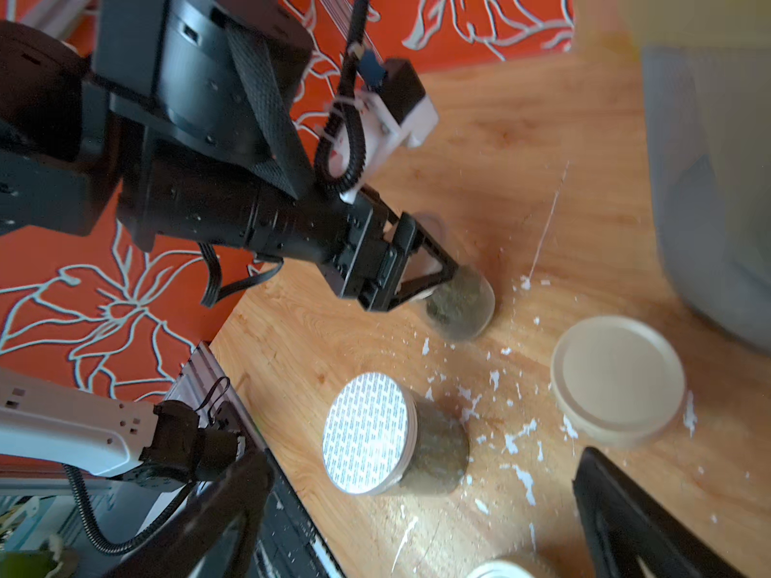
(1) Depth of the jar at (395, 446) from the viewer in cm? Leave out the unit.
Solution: 23.8
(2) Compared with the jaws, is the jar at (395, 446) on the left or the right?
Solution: left
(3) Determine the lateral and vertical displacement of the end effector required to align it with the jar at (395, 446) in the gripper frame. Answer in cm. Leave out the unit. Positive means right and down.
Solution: [-2.1, 11.9]
